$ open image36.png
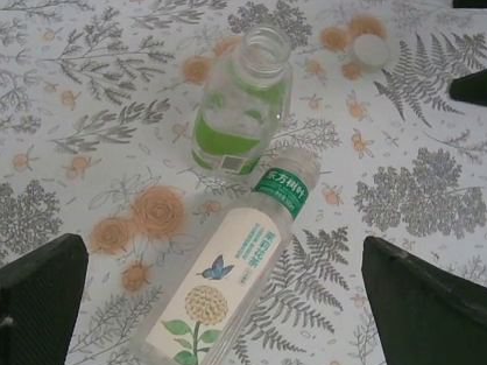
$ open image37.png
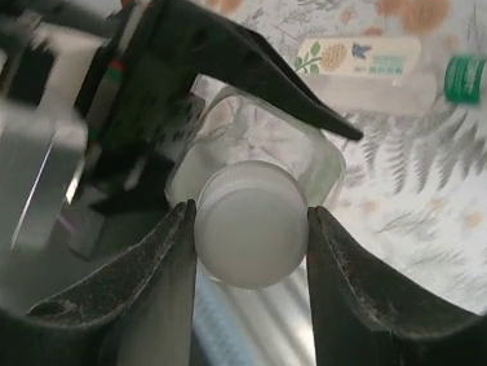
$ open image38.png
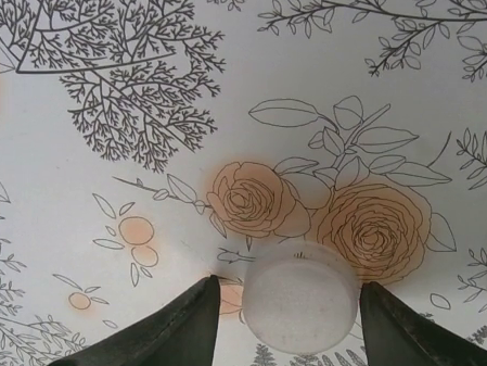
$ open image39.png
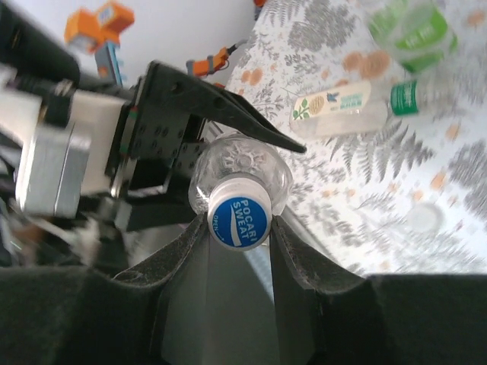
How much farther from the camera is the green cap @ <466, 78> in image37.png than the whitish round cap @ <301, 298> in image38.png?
24.5 cm.
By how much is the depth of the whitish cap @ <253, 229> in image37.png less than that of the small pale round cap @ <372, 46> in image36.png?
32.0 cm.
